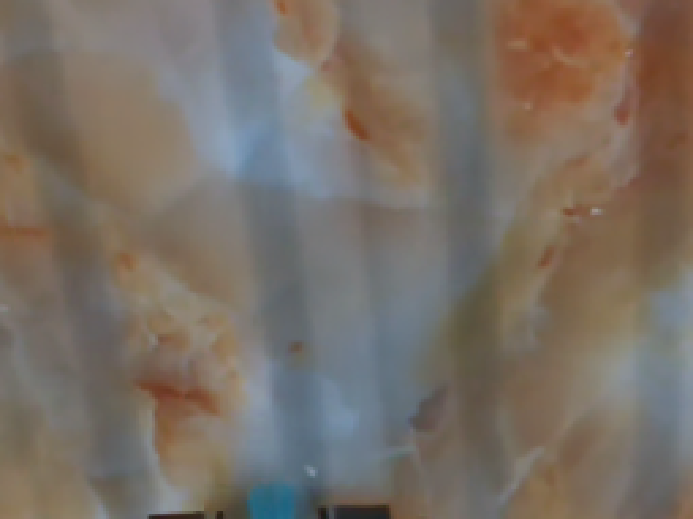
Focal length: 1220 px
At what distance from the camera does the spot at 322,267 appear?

10.0 in

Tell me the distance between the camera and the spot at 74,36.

8.8 in

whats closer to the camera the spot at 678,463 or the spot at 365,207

the spot at 365,207

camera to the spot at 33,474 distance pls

10.6 in

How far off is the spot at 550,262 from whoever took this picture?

10.2 in

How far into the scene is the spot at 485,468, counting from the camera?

11.2 in

